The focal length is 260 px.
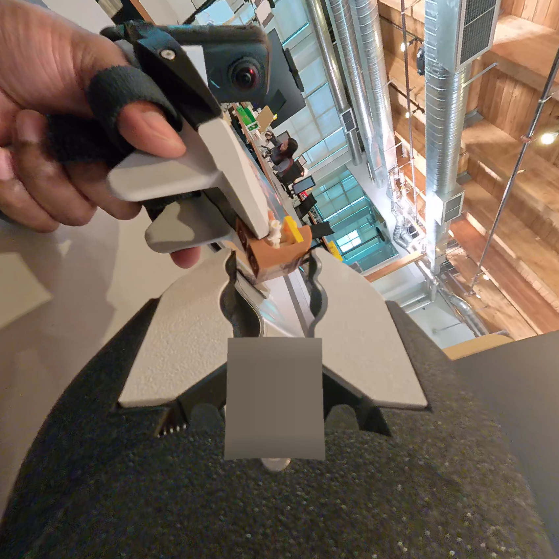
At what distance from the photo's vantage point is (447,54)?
2.295 meters

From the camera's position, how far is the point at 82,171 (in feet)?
0.421

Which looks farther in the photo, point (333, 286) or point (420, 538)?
point (333, 286)

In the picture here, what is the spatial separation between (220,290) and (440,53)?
3.414 meters

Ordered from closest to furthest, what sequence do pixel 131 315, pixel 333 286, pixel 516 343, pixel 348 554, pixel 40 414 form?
pixel 348 554 → pixel 333 286 → pixel 40 414 → pixel 131 315 → pixel 516 343

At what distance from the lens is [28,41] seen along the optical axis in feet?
0.355

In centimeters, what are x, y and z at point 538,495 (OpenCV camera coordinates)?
(40.9, 34.1, 44.5)

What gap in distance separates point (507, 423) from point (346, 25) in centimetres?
601.7

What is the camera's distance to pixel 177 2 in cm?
428.4

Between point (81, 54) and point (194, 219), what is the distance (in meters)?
0.088

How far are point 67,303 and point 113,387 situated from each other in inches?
5.18

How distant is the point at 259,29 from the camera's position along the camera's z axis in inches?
7.06

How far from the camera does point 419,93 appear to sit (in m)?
4.173

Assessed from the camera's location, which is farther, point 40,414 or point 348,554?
point 40,414

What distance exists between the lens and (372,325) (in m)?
0.085

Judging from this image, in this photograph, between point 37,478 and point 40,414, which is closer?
point 37,478

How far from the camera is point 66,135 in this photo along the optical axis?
0.119 metres

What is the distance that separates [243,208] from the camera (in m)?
0.119

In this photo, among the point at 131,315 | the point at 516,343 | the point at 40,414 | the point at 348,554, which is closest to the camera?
the point at 348,554

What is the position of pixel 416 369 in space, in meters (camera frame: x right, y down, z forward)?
(0.036, 0.023, 0.072)

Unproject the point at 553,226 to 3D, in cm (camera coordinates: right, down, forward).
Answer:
(358.8, -71.6, 354.4)

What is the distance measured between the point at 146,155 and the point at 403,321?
12.8cm
